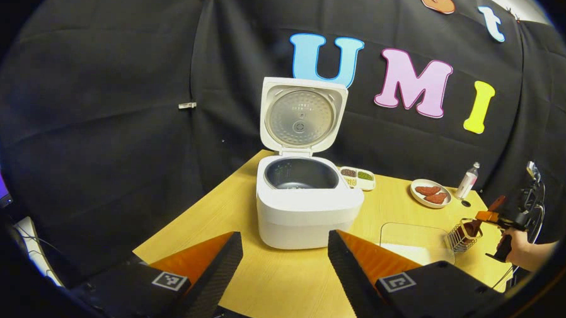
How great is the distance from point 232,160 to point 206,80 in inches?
20.12

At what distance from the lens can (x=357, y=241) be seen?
125 mm

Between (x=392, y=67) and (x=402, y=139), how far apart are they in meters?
0.38

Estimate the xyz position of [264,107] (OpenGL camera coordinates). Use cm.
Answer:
(-5.0, 15.7, -52.4)

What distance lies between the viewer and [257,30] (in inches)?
29.68

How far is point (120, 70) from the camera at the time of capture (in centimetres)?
50.0

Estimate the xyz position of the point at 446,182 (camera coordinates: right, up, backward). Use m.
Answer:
(0.892, -0.174, -0.828)

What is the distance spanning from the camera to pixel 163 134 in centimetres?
82.5

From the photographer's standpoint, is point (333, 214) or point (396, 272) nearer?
point (396, 272)

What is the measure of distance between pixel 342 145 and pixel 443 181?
63.2 cm

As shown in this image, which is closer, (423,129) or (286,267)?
(286,267)

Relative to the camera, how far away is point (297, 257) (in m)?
0.43

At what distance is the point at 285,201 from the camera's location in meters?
0.38

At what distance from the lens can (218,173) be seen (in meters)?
1.13

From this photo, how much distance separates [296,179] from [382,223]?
31.4 centimetres

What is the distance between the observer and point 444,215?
56.2cm

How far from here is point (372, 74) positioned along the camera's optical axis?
724mm

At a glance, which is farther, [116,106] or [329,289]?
[116,106]

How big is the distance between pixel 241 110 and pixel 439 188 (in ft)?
3.44

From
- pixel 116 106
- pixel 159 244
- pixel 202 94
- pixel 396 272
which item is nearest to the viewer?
pixel 396 272

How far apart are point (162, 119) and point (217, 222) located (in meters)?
0.62

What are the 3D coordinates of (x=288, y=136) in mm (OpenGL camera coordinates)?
(18, 76, -595)

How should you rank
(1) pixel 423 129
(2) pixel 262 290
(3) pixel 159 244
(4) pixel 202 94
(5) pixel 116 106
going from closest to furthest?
(2) pixel 262 290 → (3) pixel 159 244 → (5) pixel 116 106 → (1) pixel 423 129 → (4) pixel 202 94
